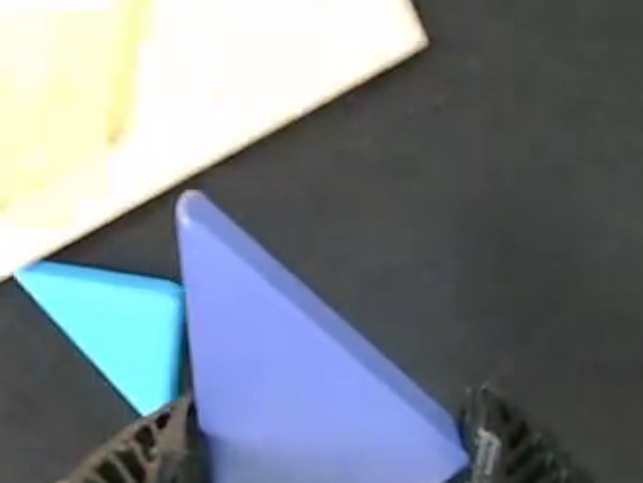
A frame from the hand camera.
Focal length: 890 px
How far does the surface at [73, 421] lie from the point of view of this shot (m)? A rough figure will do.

About 0.20 m.

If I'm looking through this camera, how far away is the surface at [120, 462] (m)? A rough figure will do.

About 0.11 m.

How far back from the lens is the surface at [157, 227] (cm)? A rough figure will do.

About 18 cm.

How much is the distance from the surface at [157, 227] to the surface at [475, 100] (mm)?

About 69 mm.

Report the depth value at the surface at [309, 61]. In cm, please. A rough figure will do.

About 17 cm.

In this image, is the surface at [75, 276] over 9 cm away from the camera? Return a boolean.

True

